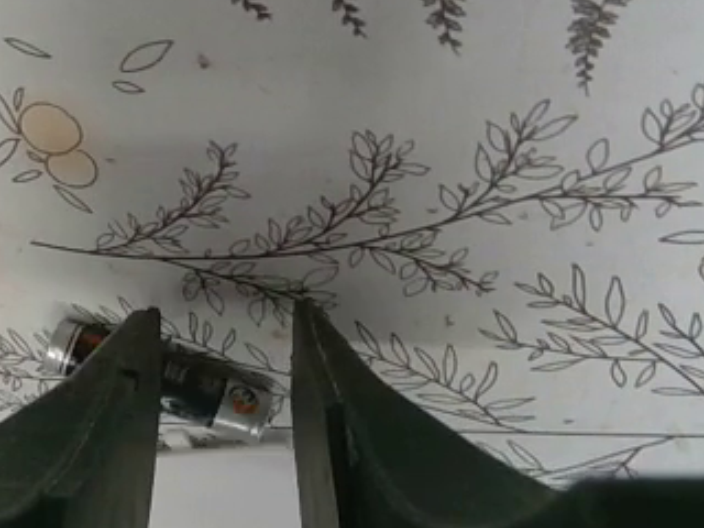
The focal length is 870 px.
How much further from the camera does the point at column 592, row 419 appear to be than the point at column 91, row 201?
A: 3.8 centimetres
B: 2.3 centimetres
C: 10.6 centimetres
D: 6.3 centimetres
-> B
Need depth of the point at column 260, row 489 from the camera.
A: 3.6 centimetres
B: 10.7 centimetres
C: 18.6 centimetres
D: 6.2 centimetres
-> C
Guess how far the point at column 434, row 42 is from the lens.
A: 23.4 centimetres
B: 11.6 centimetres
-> B
